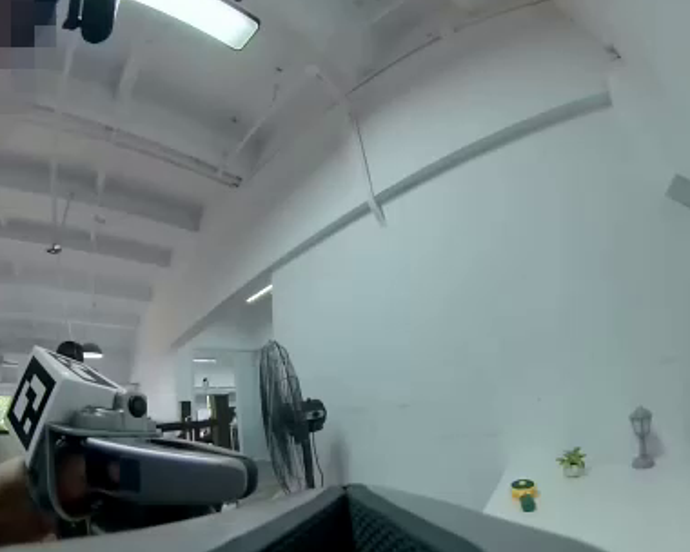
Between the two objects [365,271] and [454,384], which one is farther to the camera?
[365,271]

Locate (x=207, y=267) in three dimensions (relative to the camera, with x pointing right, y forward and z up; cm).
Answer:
(-143.1, 276.3, 12.5)

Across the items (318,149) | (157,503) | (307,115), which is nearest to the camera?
(157,503)

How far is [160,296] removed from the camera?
13.133ft

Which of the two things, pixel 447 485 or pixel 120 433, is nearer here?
pixel 120 433

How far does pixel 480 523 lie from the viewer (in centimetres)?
5.5

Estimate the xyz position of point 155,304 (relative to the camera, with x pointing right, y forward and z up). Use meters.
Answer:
(-3.233, 4.183, -0.351)

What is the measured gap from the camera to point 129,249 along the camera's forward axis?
11.137 ft

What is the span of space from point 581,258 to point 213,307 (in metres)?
2.68

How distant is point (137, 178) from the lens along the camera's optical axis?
101.68 inches

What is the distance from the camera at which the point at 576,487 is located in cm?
47.1

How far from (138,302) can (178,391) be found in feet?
7.12

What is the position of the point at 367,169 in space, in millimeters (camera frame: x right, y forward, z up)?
(124, 1555, 602)

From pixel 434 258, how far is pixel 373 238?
37.8cm

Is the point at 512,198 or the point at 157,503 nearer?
the point at 157,503

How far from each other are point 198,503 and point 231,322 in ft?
9.76

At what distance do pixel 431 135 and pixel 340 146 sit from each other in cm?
64.1

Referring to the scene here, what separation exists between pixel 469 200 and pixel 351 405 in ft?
3.69

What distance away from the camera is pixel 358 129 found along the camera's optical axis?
67.18 inches

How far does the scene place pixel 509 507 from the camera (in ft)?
1.58

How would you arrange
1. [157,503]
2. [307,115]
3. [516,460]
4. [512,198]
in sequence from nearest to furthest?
[157,503] < [516,460] < [512,198] < [307,115]

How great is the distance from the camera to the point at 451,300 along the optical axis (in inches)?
43.33

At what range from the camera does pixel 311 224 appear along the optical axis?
5.740 ft
